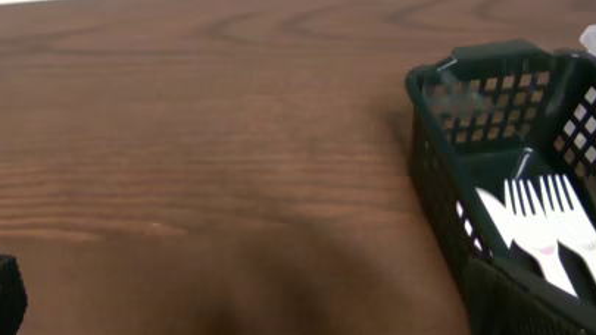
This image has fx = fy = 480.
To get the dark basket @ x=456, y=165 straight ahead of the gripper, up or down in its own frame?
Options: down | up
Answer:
down
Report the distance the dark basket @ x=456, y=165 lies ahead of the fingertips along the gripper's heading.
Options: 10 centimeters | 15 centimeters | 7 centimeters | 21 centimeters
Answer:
15 centimeters
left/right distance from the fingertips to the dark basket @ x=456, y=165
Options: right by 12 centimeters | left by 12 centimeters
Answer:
right by 12 centimeters
